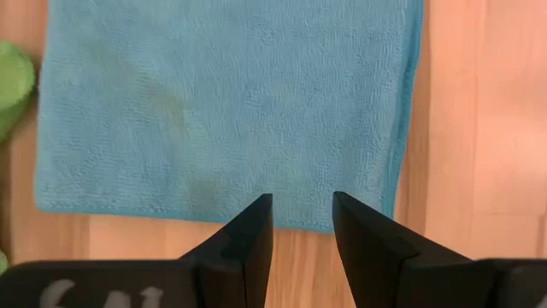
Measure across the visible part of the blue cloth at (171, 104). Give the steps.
True size ≈ 21.7 cm
Edges: (41, 98), (408, 117)
Size in pixels = √((408 - 41)² + (117 - 98)²) = 367 px
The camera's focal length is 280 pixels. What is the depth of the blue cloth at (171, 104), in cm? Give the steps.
Depth = focal length × true size / size in pixels = 280 × 21.7 / 367 = 16.6 cm
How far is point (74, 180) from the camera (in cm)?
15.9
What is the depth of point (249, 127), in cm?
16.4
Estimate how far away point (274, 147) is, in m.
0.165
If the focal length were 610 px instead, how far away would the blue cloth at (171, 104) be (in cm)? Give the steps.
Depth = focal length × true size / size in pixels = 610 × 21.7 / 367 = 36.1 cm
